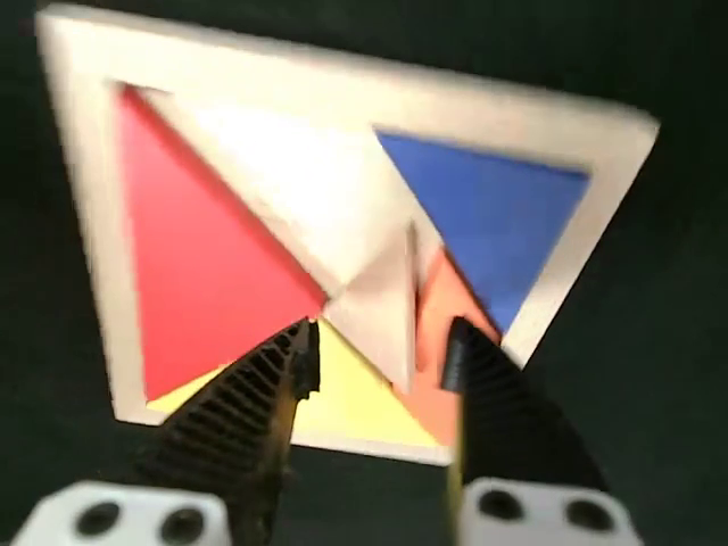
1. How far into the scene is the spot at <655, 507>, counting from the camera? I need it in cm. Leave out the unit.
21.1
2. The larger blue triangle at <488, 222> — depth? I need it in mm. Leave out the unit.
124
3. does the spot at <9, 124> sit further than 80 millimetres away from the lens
yes
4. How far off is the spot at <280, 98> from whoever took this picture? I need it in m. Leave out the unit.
0.110
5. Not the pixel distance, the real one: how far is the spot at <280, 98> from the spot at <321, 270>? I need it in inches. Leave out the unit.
1.8
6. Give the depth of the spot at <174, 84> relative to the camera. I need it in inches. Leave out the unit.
4.3
